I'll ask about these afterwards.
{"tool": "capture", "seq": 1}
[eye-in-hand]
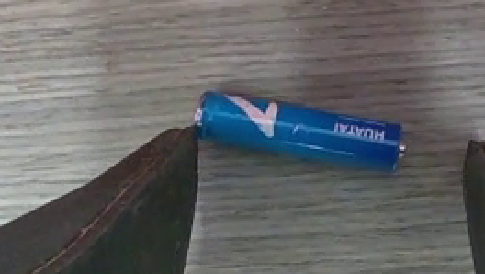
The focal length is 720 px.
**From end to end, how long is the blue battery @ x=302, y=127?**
around 43 millimetres

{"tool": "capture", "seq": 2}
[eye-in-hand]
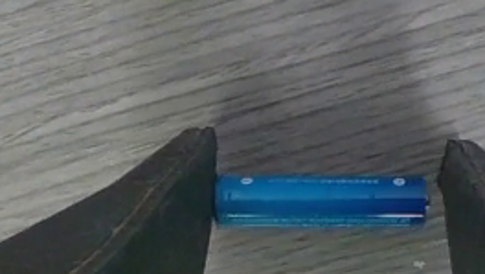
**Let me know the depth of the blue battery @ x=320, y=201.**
around 143 millimetres

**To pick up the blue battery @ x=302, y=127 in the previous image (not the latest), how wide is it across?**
around 11 millimetres

